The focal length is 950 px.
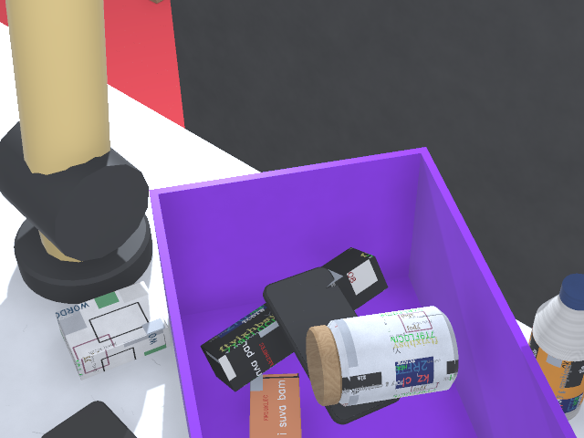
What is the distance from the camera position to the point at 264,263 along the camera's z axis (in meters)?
0.936

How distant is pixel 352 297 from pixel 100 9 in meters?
0.343

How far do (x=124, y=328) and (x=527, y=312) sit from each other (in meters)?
0.785

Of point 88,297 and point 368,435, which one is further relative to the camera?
point 88,297

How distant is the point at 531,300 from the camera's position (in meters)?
1.471

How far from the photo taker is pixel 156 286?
0.995 metres

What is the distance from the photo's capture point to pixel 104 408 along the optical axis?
2.868 feet

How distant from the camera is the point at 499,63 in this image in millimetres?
1264

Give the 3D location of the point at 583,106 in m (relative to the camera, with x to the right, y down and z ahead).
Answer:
(0.371, -0.144, 1.209)

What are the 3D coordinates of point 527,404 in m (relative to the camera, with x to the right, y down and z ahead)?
(0.178, 0.140, 0.717)

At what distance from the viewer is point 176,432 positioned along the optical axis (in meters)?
0.863

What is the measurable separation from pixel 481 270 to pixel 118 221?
0.372 meters

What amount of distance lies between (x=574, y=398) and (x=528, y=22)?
21.34 inches

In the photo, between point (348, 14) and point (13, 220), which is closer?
point (13, 220)

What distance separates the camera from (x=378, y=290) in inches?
35.14

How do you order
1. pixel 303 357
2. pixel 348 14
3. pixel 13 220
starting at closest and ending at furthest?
pixel 303 357
pixel 13 220
pixel 348 14

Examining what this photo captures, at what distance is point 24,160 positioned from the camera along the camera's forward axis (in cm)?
91.9
